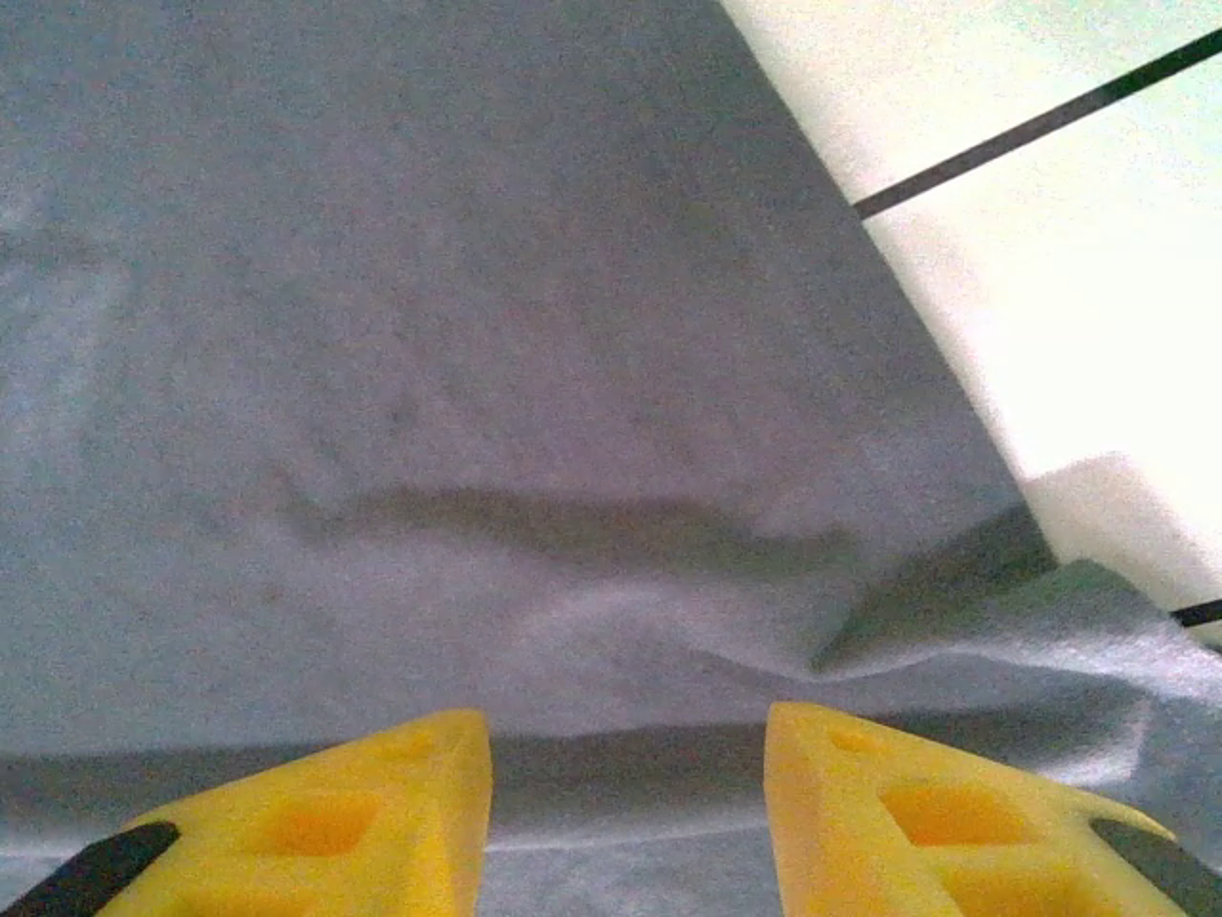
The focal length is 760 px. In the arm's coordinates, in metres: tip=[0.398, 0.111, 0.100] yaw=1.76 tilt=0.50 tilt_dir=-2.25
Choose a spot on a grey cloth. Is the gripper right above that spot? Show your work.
Grey cloth: pixel (464, 358)
Where the gripper would land: (747, 583)
Error right in the image ~ -0.069 m
Error up in the image ~ 0.054 m
Image right, in the arm's axes = (cos(yaw), sin(yaw)) = (cos(1.76), sin(1.76)) = (-0.188, 0.982)
Image up, in the arm's axes = (-sin(yaw), cos(yaw)) = (-0.982, -0.188)
Move = error right * image right + error up * image up = -0.069 * (-0.188, 0.982) + 0.054 * (-0.982, -0.188) = (-0.040, -0.078) m
New position = tip + move = (0.398, 0.111) + (-0.040, -0.078) = (0.358, 0.033) m
Length of the move = sqrt((-0.040)**2 + (-0.078)**2) = 0.088 m
Lined up (within 0.02 m)? 0.088 >= 0.02, so no
